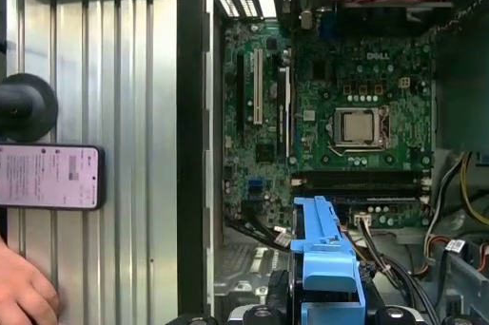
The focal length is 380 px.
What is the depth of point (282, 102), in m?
0.373
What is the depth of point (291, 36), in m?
0.440
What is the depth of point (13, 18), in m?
0.460
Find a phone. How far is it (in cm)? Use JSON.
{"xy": [52, 177], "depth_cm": 44.7}
